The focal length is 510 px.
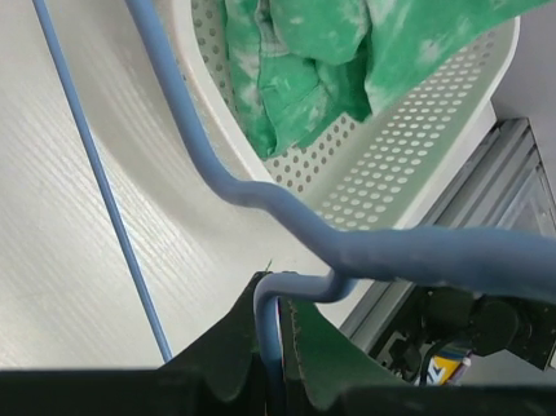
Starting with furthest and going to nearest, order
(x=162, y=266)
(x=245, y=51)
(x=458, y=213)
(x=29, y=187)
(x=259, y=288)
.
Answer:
(x=458, y=213)
(x=162, y=266)
(x=245, y=51)
(x=29, y=187)
(x=259, y=288)

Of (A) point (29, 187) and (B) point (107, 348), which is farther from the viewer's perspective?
(B) point (107, 348)

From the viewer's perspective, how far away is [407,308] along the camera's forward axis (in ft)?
1.649

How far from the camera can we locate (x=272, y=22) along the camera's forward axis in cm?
28.6

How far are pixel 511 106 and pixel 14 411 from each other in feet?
2.423

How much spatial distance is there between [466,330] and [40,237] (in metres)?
0.377

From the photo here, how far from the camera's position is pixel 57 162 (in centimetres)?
29.7

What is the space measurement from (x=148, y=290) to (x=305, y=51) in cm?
18.3

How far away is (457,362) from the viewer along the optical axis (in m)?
0.573

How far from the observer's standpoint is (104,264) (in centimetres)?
31.6

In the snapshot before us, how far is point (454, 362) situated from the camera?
0.571m

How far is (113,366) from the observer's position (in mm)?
322

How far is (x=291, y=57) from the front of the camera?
32.3 centimetres

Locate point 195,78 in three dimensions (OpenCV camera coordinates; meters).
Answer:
(-0.042, -0.066, 0.259)

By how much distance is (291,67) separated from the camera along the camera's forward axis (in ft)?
1.085

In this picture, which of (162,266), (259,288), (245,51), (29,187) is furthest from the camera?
(162,266)

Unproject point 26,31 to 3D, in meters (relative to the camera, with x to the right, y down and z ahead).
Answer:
(-0.143, -0.100, 0.285)

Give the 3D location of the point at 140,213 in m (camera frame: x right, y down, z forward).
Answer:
(-0.091, 0.004, 0.331)

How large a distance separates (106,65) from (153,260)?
0.421 ft

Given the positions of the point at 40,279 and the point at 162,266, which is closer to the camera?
the point at 40,279

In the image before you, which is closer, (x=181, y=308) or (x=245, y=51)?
(x=245, y=51)

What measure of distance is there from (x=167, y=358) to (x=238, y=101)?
185 mm

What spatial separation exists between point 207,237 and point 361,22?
0.579 ft
